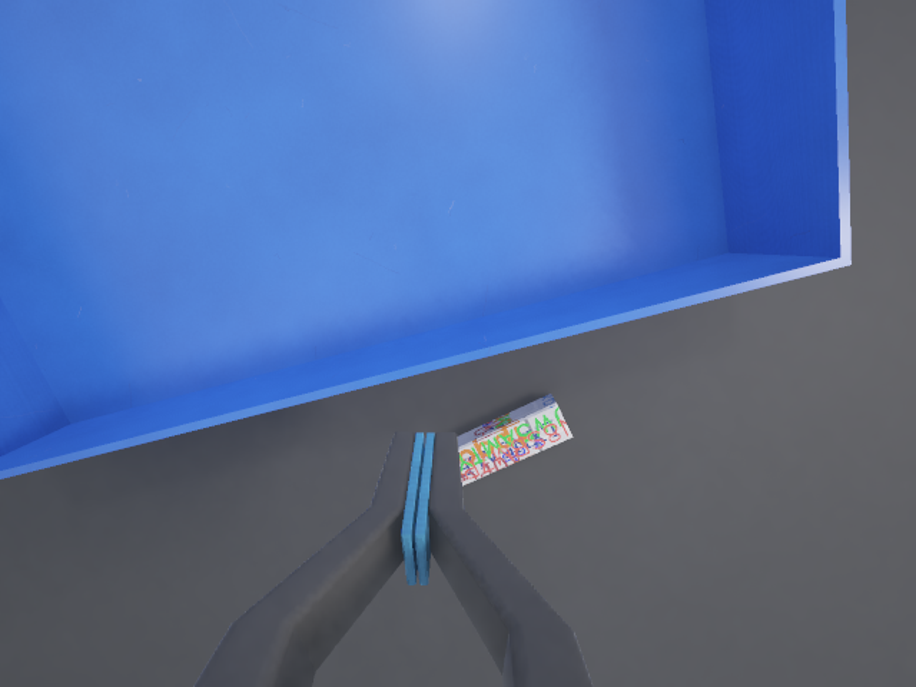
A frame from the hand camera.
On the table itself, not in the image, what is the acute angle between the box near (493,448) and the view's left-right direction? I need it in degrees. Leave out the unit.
27
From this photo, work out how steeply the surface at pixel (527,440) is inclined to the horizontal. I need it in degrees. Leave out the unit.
0
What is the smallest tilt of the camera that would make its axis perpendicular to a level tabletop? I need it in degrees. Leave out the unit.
15
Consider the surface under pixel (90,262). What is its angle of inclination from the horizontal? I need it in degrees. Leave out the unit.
0
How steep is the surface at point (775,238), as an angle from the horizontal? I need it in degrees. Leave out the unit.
90
